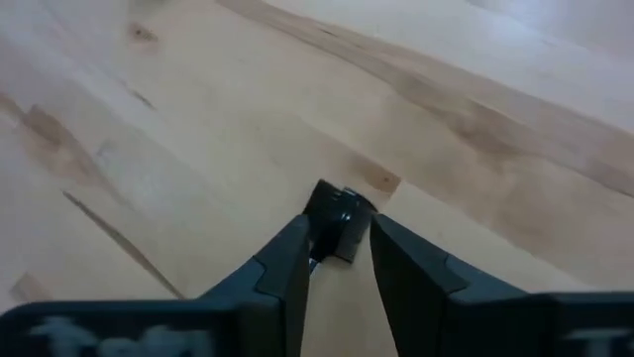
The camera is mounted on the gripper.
Is the spot at pixel (340,194) farther from the camera than the spot at pixel (399,292), or is it the other way around?
The spot at pixel (340,194)
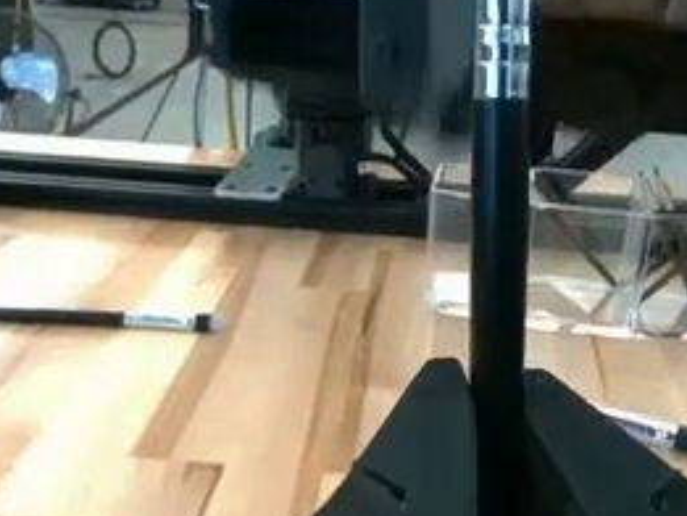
Is the spot at pixel (235,269) farther from the camera than the spot at pixel (27,122), or is it the other way around?
The spot at pixel (27,122)
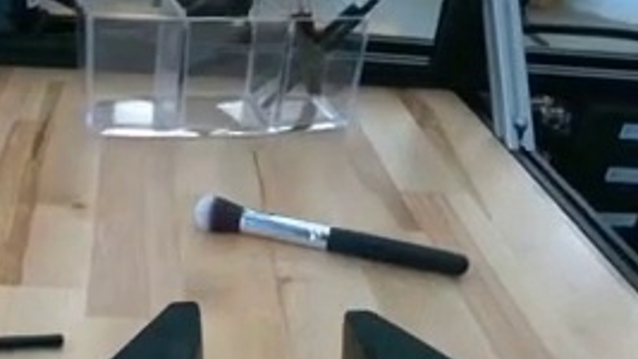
Is the spot at pixel (244,154) farther from the camera than the spot at pixel (230,297), or is it the other way around?
The spot at pixel (244,154)
